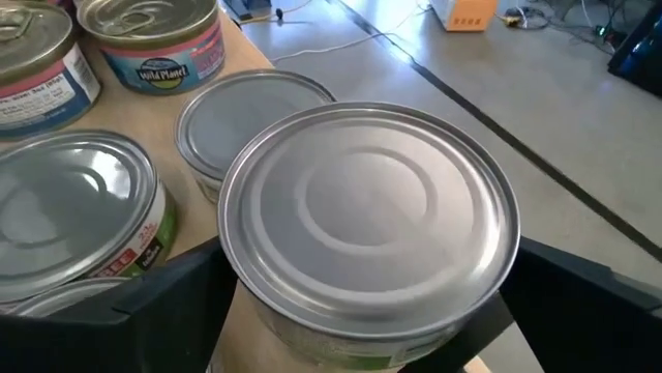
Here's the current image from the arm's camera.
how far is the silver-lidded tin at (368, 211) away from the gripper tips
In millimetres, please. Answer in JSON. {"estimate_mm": 17}
